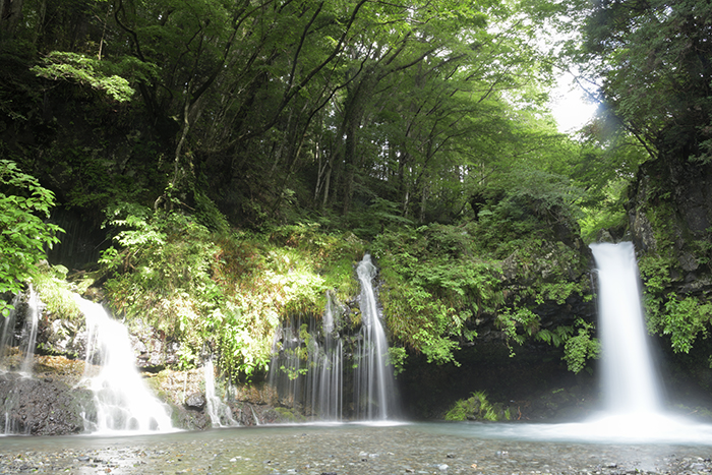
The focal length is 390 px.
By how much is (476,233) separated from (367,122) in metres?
8.28

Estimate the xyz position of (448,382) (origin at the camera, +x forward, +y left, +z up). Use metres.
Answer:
(10.00, -2.38, -3.77)

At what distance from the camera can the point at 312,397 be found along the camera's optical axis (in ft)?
27.1

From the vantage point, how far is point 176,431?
6246 mm

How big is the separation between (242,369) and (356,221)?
22.2 ft

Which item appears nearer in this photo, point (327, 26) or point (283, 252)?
point (283, 252)

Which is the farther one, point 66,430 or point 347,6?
point 347,6

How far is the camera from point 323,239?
10242 mm

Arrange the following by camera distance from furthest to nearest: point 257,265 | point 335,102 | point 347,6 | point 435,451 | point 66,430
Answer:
1. point 335,102
2. point 347,6
3. point 257,265
4. point 66,430
5. point 435,451

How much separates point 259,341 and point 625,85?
10887 millimetres

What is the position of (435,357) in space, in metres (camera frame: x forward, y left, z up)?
(8.41, -1.74, -2.61)

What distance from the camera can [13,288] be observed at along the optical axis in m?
5.36

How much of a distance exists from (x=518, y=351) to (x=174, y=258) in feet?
26.8

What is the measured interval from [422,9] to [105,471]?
10.9 m

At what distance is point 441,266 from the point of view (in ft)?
31.6

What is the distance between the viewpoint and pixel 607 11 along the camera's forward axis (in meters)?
11.1

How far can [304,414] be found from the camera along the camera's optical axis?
808cm

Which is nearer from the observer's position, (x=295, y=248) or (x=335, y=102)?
(x=295, y=248)

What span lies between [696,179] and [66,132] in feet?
53.1

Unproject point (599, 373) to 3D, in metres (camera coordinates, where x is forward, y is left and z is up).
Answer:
(10.00, -6.31, -3.53)

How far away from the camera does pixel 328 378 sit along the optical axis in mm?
8391

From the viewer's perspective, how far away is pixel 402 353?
329 inches

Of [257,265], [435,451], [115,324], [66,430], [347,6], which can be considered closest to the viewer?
[435,451]
